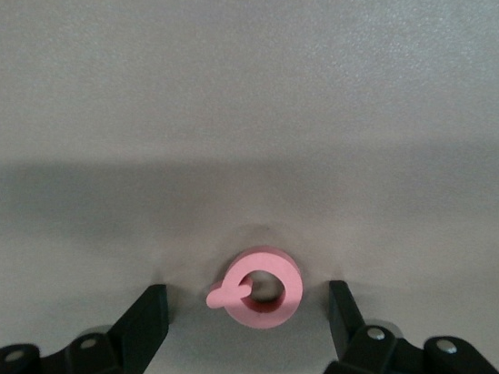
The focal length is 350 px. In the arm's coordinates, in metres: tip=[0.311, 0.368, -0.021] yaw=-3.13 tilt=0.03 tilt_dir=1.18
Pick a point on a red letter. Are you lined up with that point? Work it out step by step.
Red letter: at (261, 290)
Spot straight below the gripper: (247, 294)
Error right in the picture ≈ 0.007 m
Error up in the picture ≈ 0.008 m
Picture right, in the arm's axes = (cos(yaw), sin(yaw)) = (cos(-3.13), sin(-3.13)) = (-1.000, -0.012)
Picture up, in the arm's axes = (-sin(yaw), cos(yaw)) = (0.012, -1.000)
Move = error right · picture right + error up · picture up = 0.007 · (-1.000, -0.012) + 0.008 · (0.012, -1.000) = (-0.007, -0.008) m
Goal = tip + move = (0.311, 0.368) + (-0.007, -0.008) = (0.304, 0.360) m
Distance to move = √((-0.007)² + (-0.008)²) = 0.011 m
Lined up (within 0.02 m)? 0.011 < 0.02, so yes
